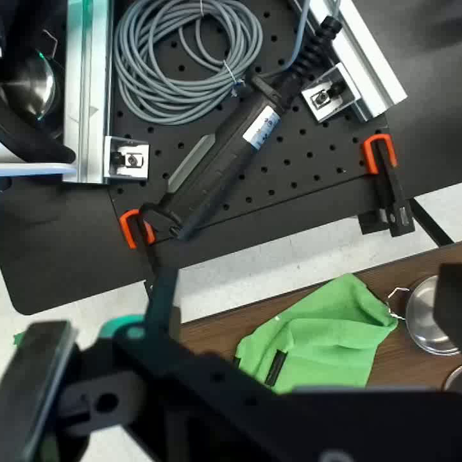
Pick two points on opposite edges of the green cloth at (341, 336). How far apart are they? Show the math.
Real span ≈ 16.6 cm
Edge pixels: (277, 378), (387, 308)
Span in pixels = √((387 − 277)² + (378 − 308)²) = 130 px
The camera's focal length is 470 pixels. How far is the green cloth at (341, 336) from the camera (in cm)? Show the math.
Depth = focal length × real span / span in pixels = 470 × 16.6 / 130 = 60.0 cm
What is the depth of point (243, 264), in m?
1.36
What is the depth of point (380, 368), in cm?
60.8
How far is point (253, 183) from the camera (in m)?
0.55
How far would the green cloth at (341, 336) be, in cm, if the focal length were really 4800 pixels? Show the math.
Depth = focal length × real span / span in pixels = 4800 × 16.6 / 130 = 612.9 cm
